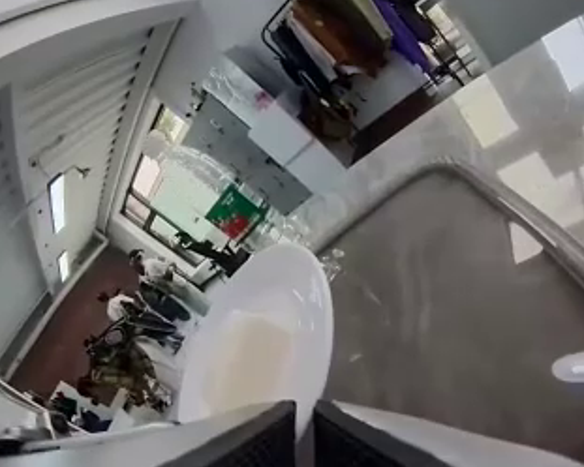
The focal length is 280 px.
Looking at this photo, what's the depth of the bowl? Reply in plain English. That's 15.9 centimeters.
